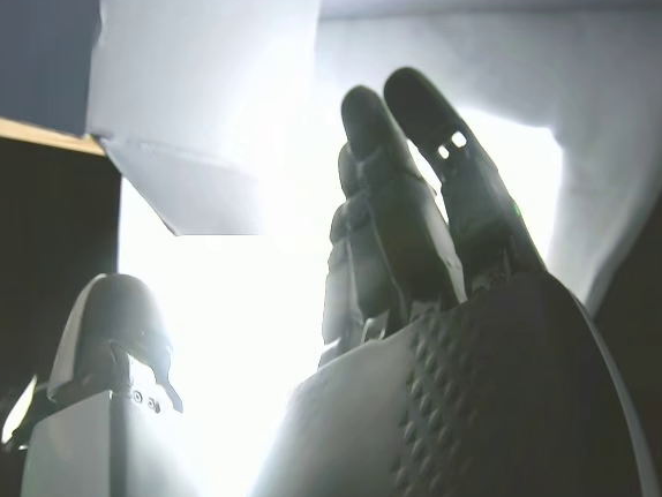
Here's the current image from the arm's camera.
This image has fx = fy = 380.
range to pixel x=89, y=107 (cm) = 15.6
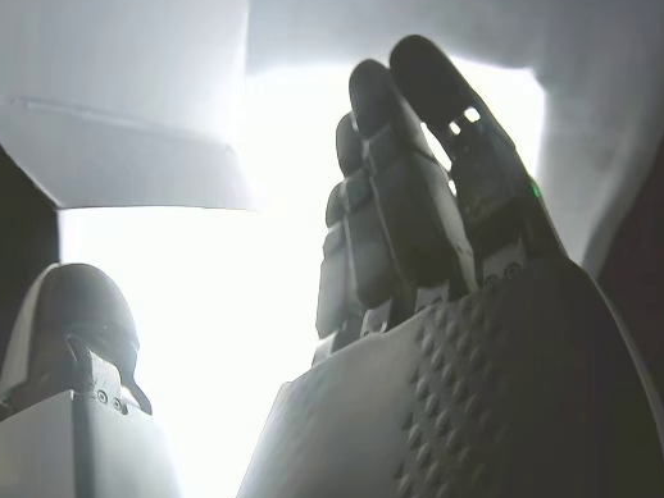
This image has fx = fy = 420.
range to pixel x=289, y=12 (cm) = 37.1
